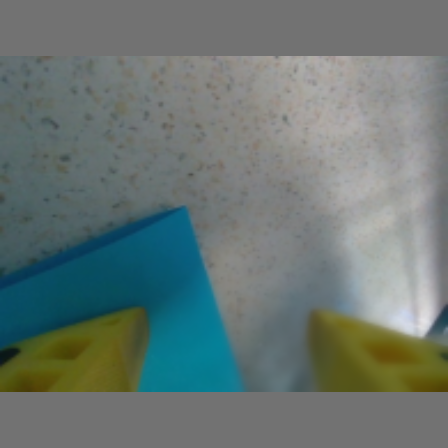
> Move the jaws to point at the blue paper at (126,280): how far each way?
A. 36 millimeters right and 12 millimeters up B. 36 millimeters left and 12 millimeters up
B
